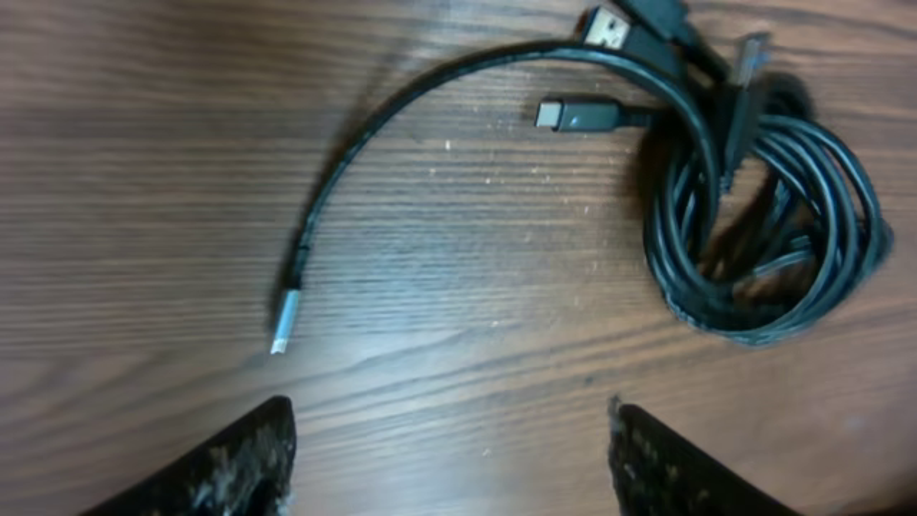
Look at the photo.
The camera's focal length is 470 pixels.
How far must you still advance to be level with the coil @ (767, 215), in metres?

0.106

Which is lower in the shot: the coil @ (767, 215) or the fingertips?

the fingertips

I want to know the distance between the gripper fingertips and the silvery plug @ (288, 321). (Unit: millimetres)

102

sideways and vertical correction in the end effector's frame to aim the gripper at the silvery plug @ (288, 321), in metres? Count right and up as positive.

[-0.063, -0.026]

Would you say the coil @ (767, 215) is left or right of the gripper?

right

